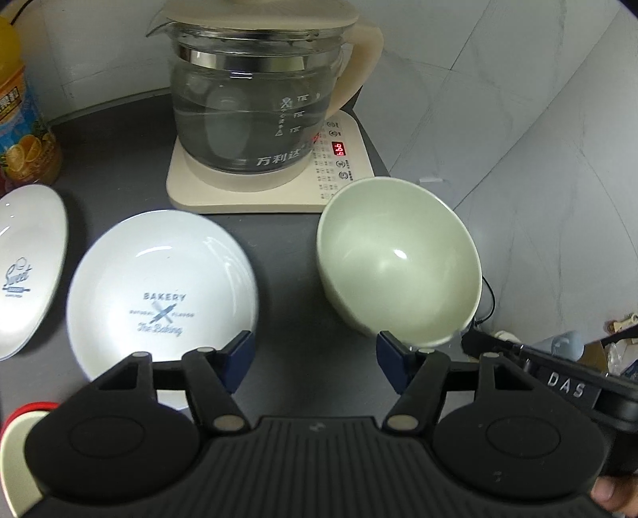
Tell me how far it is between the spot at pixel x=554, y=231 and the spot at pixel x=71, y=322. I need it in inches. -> 37.1 inches.
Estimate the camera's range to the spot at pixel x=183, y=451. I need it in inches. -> 1.8 inches.
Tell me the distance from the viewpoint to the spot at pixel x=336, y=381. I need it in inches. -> 9.7 inches.
